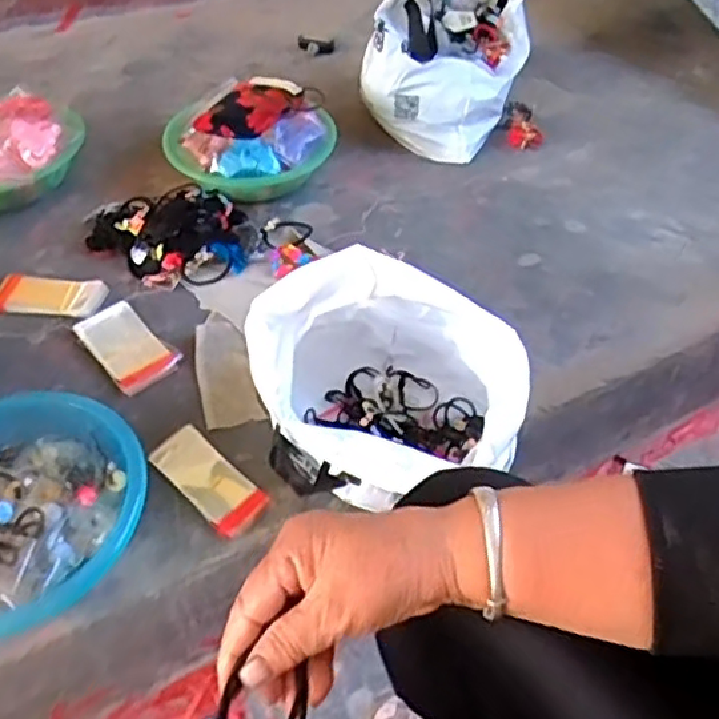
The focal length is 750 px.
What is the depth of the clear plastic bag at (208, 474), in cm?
74.6
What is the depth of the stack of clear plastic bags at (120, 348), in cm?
86.3
